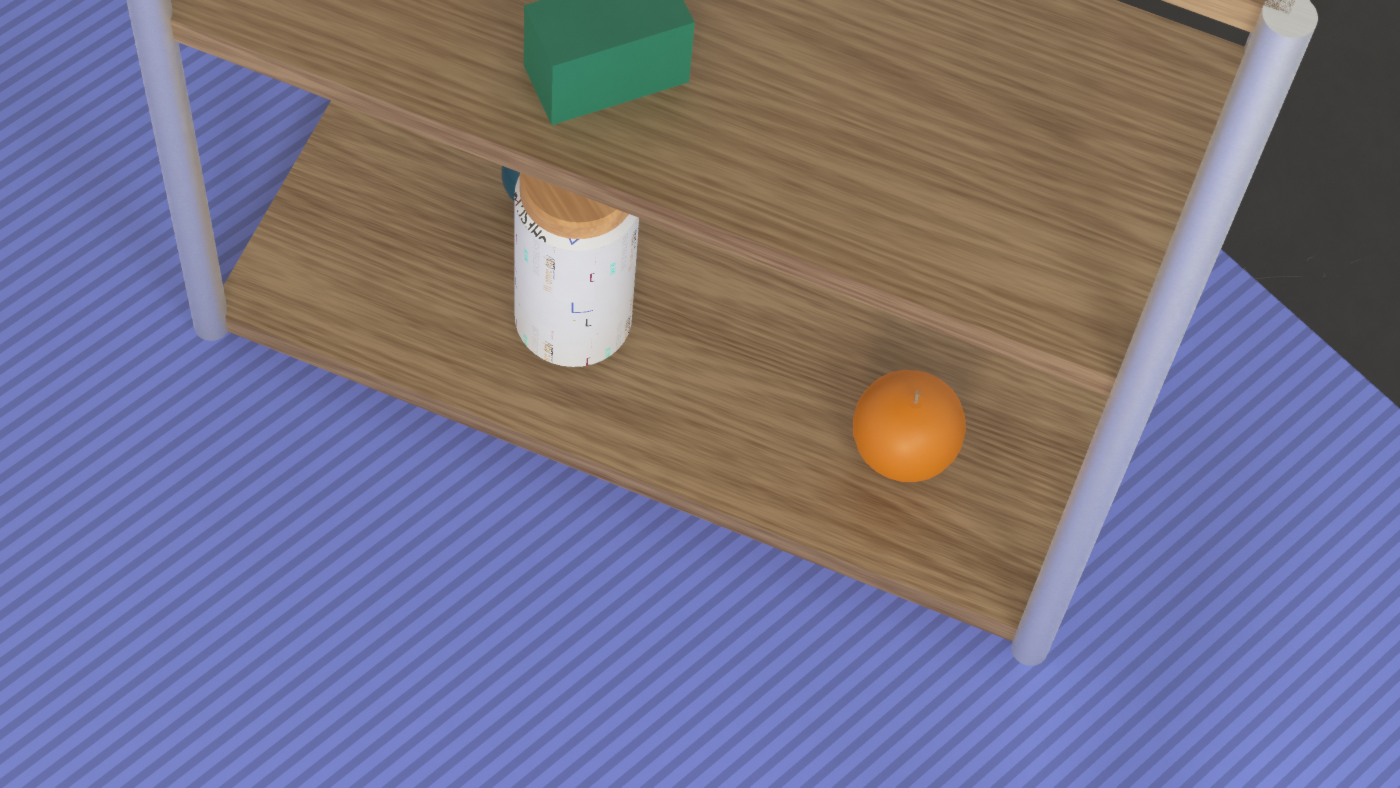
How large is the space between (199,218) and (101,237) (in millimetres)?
159

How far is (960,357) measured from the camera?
1558 mm

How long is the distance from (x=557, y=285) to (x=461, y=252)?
129 millimetres

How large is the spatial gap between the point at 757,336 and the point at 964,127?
0.956ft

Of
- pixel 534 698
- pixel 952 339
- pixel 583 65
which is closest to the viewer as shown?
pixel 583 65

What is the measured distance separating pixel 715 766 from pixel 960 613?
0.516ft

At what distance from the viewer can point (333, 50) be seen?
1.295 m

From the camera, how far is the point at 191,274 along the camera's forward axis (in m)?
1.492

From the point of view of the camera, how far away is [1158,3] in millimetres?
2863

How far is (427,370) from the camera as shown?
1534 mm

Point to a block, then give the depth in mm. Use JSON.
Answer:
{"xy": [604, 52], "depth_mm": 1248}

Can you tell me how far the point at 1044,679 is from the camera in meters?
1.486

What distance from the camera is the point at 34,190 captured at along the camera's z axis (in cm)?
159.4

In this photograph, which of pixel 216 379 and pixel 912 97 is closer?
pixel 912 97

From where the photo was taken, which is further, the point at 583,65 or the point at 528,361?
the point at 528,361

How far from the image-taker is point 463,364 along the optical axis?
5.043 feet

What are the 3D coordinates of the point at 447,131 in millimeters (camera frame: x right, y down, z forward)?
(-116, -121, 1284)

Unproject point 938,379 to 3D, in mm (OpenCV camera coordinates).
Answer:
(128, -8, 1496)
